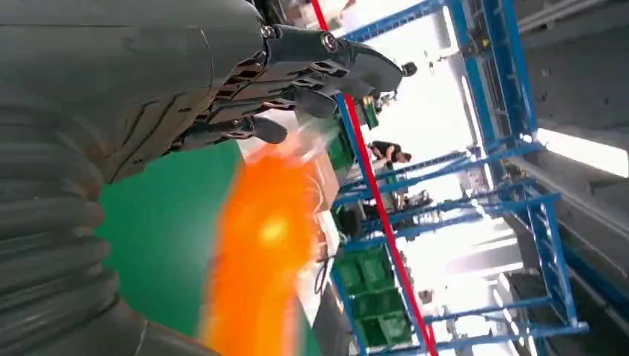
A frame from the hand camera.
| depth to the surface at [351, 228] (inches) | 99.5 |
